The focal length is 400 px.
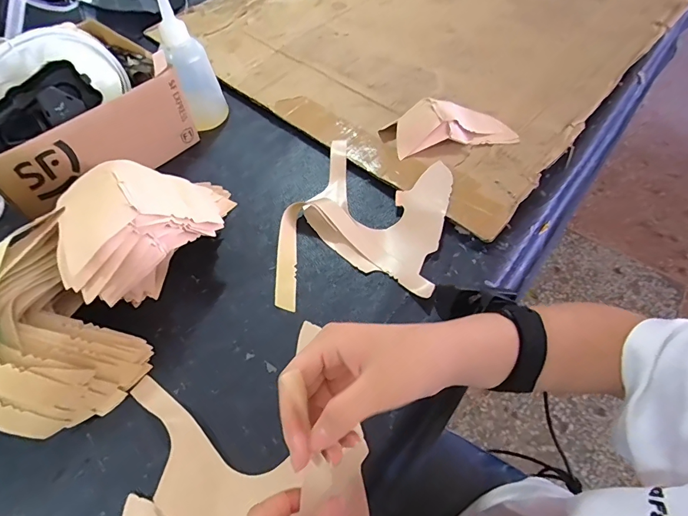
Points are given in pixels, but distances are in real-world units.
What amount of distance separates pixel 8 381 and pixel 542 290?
52.86 inches

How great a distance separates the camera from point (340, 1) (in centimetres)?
66.9

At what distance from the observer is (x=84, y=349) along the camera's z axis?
319 millimetres

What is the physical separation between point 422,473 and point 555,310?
10.70 inches

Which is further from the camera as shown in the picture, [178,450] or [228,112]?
[228,112]

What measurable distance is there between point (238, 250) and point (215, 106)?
0.718 ft

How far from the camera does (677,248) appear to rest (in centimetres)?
135.6

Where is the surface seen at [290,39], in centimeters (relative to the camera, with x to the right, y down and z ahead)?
(-8.2, -33.4, 61.0)

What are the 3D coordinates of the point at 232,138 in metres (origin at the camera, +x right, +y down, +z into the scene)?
(-0.144, -0.154, 0.517)

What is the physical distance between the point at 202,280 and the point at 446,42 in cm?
49.9

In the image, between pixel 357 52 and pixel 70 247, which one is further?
pixel 357 52

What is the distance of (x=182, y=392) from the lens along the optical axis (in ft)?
1.109

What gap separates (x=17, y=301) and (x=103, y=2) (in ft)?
1.710

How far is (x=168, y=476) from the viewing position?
29.7 cm

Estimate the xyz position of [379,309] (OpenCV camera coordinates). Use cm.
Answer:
(3.4, 5.0, 38.5)

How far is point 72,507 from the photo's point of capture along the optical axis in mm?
294

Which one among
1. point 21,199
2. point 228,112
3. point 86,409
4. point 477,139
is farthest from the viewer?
point 228,112

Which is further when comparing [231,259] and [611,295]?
[611,295]

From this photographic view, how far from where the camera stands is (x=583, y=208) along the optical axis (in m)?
1.431

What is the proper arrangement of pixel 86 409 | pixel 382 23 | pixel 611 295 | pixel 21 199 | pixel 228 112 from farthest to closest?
pixel 611 295, pixel 382 23, pixel 228 112, pixel 21 199, pixel 86 409

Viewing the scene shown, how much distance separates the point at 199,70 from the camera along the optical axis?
479 millimetres

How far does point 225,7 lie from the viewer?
679 mm

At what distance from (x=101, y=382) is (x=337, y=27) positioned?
58.4 centimetres
